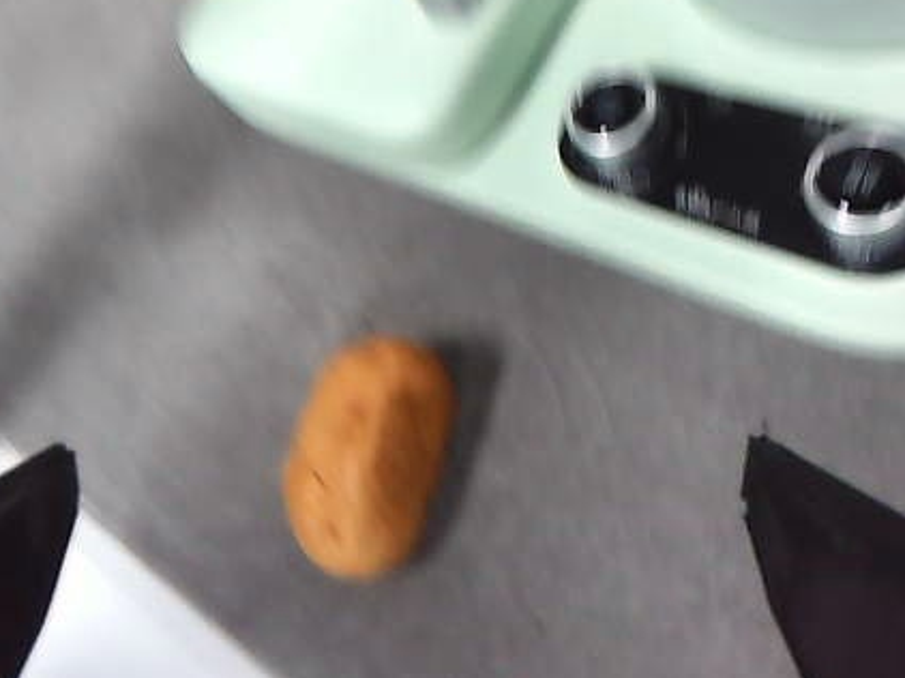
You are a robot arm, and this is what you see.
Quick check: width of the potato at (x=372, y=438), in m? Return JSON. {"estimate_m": 0.058}
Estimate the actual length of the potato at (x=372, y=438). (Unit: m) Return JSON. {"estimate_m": 0.091}
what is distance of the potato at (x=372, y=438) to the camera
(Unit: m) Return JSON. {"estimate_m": 0.355}
